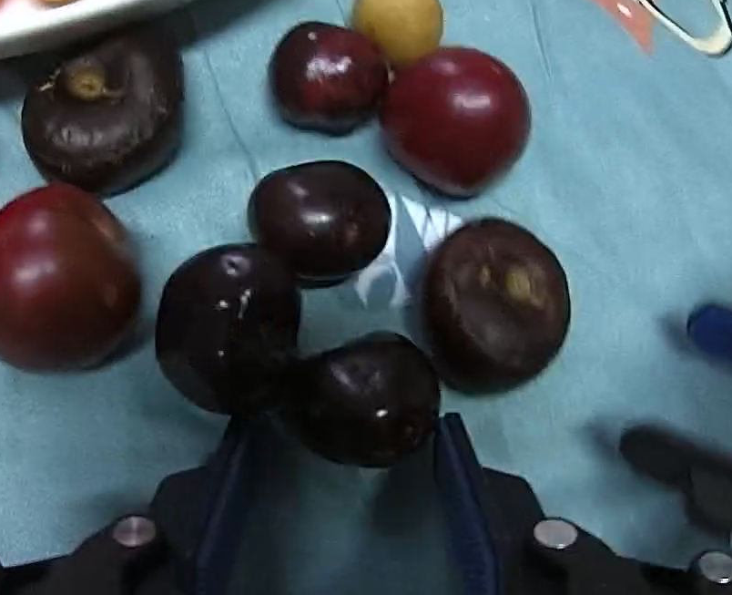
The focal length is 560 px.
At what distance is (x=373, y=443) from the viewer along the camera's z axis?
0.367ft

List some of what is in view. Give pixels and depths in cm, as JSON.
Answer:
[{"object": "teal tablecloth", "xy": [617, 251], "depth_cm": 16.4}]

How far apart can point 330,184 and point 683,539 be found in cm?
14.9

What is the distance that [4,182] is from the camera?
0.123m

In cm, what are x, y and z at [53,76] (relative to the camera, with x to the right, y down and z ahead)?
(-7.8, -5.5, 11.7)

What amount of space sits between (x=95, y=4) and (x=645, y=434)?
0.161 meters

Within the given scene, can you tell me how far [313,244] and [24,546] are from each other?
3.84 inches

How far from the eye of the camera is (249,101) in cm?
14.5

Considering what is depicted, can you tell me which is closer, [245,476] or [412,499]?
[245,476]

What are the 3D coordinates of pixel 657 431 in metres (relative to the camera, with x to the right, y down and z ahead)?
(0.067, 0.031, 0.114)

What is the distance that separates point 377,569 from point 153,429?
2.42 inches

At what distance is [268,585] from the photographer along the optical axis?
0.114 meters

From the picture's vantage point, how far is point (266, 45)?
14.9 cm

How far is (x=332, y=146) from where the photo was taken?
0.149 metres

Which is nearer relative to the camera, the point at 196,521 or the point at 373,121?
the point at 196,521

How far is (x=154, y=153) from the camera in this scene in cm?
12.3

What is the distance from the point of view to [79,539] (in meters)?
0.106

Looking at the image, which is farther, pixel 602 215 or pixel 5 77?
pixel 602 215
